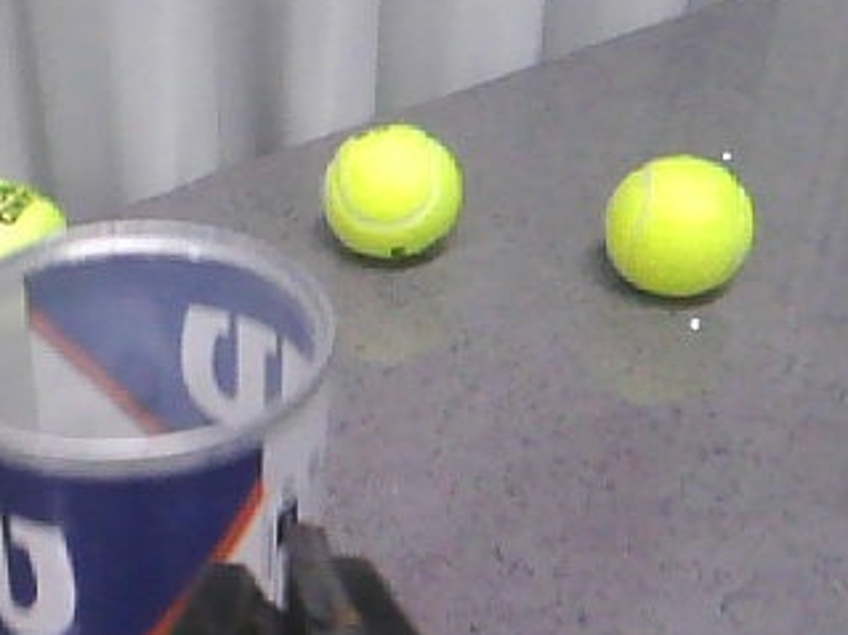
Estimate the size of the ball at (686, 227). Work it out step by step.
True size ≈ 6.5 cm
Opposite edges: (607, 227), (753, 227)
Size in pixels = 753 - 607 = 146 px
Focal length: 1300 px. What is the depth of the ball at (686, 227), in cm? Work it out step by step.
Distance = focal length · true size / size in pixels = 1300 · 6.5 / 146 = 57.9 cm
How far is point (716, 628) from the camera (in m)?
0.455
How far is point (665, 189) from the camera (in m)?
0.597
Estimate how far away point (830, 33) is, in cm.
90.5
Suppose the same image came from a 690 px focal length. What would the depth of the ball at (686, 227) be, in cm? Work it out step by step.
Distance = focal length · true size / size in pixels = 690 · 6.5 / 146 = 30.7 cm
